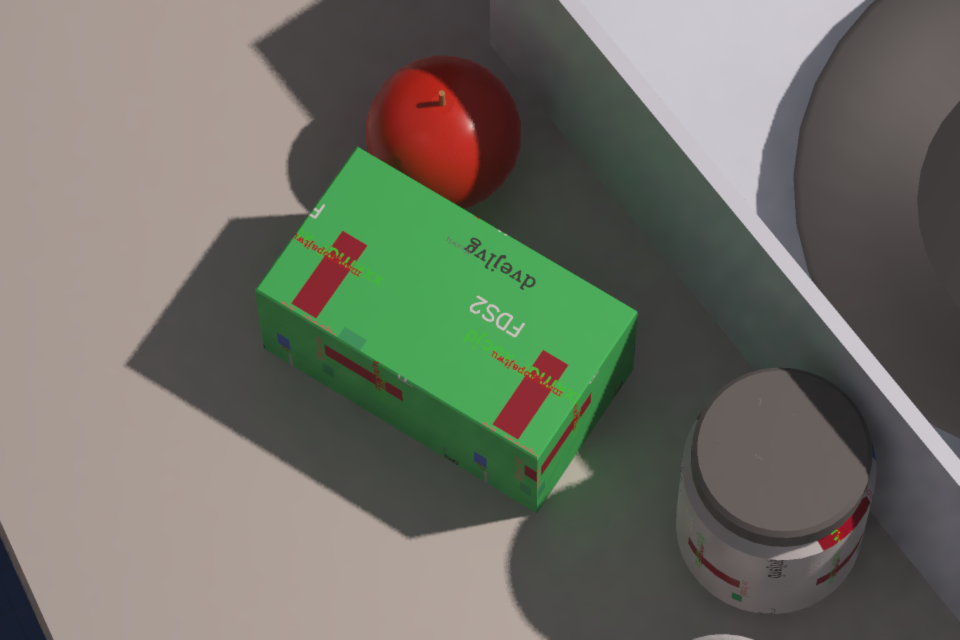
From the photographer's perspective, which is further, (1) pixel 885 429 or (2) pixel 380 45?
(2) pixel 380 45

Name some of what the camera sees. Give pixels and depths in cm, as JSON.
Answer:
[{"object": "box", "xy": [446, 328], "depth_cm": 161.0}]

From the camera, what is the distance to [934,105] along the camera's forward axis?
67.16 inches

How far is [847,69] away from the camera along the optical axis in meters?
1.698

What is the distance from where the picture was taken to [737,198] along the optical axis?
157.1 cm

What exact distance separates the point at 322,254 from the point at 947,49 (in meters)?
0.286

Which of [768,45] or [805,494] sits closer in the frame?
[805,494]

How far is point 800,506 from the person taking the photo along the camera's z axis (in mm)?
1551

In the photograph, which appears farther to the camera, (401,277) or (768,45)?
(768,45)

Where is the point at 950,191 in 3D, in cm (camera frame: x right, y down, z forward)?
(19.5, -5.3, 169.4)

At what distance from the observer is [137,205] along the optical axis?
170.2 cm

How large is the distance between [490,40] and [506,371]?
0.183 metres

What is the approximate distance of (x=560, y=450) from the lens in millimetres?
1624

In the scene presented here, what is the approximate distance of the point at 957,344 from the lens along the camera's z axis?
166.4 cm

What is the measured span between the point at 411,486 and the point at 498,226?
0.119 m

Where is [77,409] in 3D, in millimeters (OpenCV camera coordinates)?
(-164, 37, 1669)

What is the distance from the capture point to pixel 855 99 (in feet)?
5.566

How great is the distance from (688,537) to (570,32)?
204 mm
